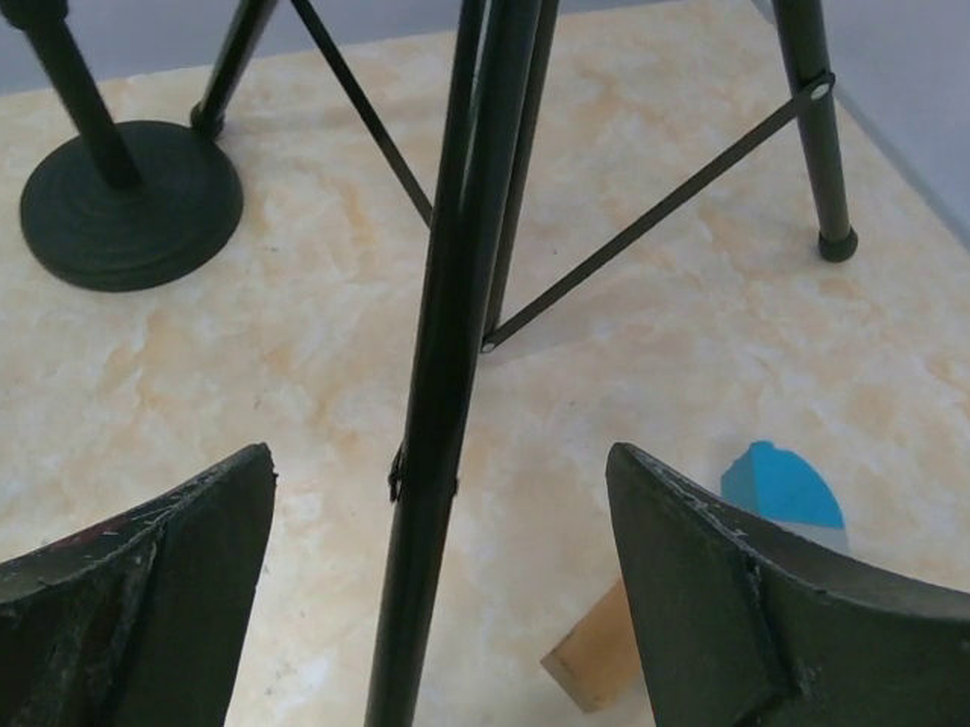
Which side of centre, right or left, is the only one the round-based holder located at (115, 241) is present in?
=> Left.
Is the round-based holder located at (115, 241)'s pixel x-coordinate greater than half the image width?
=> No.
